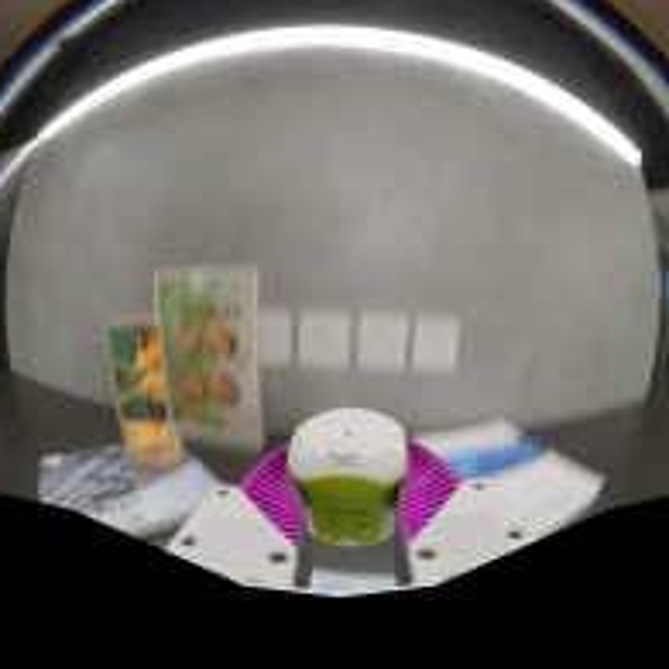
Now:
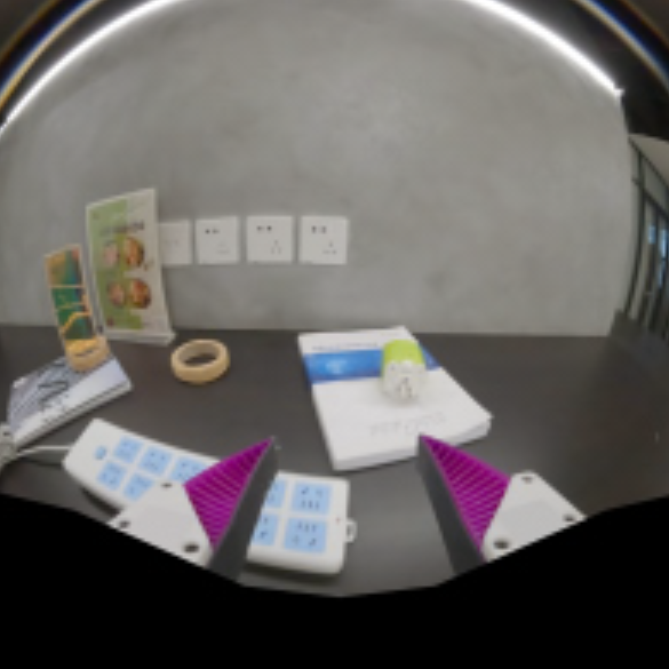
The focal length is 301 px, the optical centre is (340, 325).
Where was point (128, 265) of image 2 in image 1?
[213, 355]
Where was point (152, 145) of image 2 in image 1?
[246, 219]
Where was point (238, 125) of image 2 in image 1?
[350, 214]
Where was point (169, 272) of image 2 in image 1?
[264, 371]
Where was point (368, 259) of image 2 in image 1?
[474, 362]
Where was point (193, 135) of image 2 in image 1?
[298, 217]
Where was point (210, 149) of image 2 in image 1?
[319, 236]
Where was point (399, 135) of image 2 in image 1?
[500, 238]
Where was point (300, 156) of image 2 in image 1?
[415, 256]
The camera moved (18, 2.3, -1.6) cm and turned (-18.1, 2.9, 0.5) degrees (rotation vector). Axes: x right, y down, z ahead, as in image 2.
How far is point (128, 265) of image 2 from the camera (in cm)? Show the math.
Same point in image 1: (213, 355)
Lens distortion: too large to triangulate
Depth by eye ~ 47.8 cm
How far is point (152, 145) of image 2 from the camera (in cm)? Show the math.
Same point in image 1: (246, 219)
Lens distortion: too large to triangulate
Depth by eye ~ 42.9 cm
